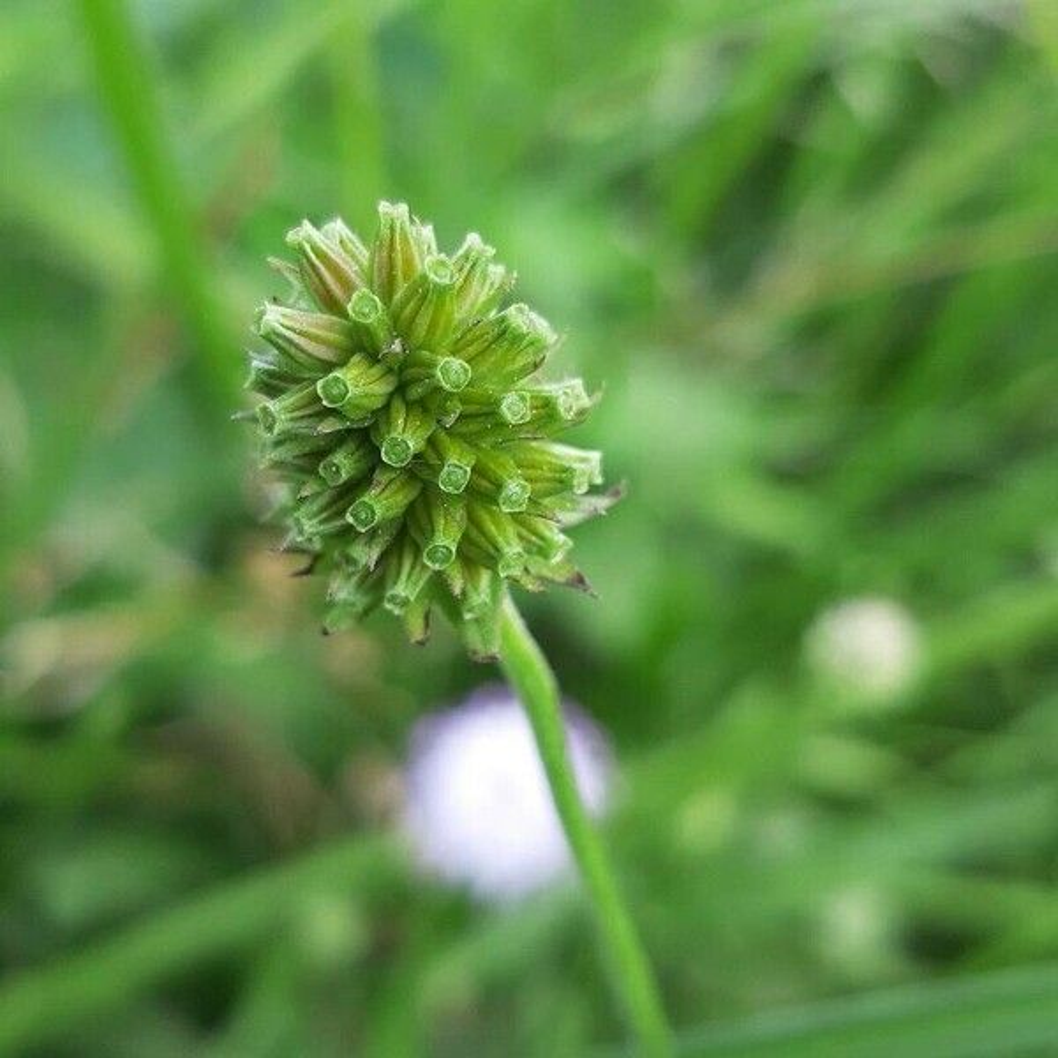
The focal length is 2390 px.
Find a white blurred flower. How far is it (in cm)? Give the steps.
Location: (496, 796)
Edges: (464, 886), (522, 711)
Span in the image = √((522 − 464)² + (886 − 711)²) = 184 px
Real span ≈ 1.5 cm
Depth = focal length × real span / span in the image = 2390 × 1.5 / 184 = 19.5 cm
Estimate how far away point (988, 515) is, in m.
0.205
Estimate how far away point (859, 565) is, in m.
0.206
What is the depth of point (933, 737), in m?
0.209
